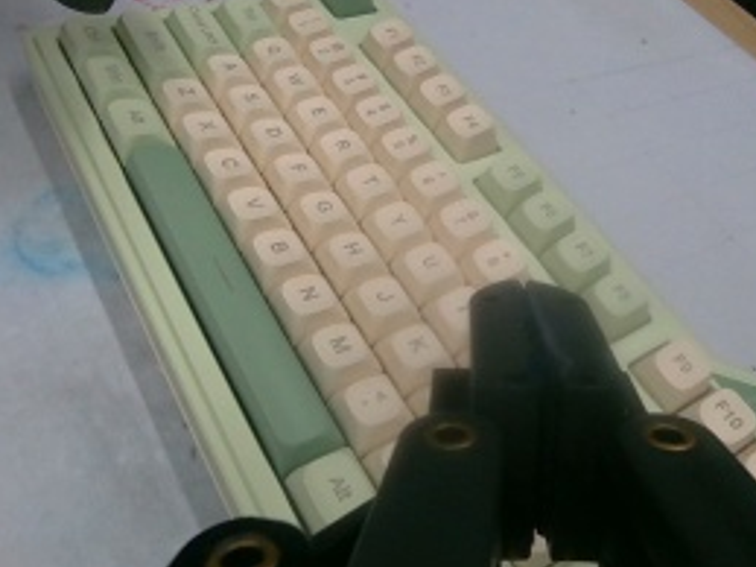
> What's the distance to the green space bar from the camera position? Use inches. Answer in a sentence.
The green space bar sits about 6.2 inches away.
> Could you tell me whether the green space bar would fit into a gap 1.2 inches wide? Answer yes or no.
yes
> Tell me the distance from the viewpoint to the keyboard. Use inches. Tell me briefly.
7.9 inches.
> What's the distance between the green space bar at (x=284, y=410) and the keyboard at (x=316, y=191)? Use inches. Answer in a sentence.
My estimate is 3.0 inches.
